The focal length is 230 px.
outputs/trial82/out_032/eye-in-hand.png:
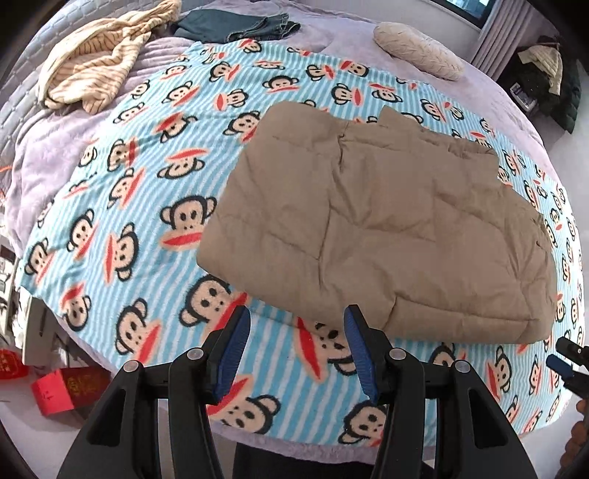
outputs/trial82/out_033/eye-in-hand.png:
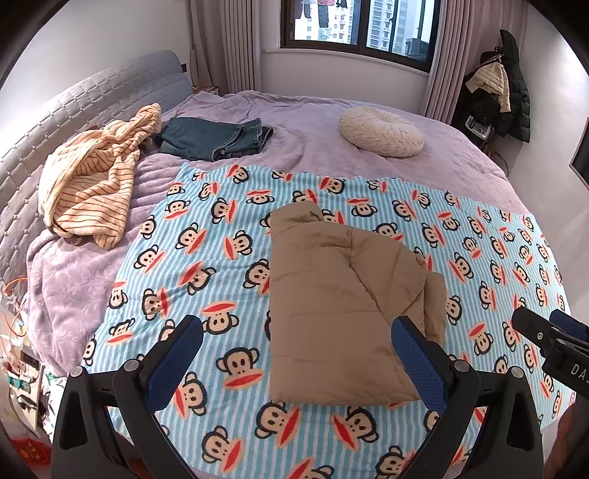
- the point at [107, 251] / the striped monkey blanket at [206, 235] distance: 286mm.
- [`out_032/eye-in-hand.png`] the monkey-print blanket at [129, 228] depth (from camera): 242mm.
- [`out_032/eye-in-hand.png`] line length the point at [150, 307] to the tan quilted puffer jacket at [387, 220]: 272mm.
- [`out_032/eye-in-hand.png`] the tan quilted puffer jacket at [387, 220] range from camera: 212mm.
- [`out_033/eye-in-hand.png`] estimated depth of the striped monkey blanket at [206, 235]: 512mm.
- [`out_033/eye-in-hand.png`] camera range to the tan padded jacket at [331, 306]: 315mm.
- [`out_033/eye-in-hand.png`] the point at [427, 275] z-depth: 364mm.
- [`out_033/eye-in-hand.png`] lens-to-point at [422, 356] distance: 76mm.
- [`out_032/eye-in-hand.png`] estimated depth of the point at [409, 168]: 224mm.
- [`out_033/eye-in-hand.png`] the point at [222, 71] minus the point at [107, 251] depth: 971mm.
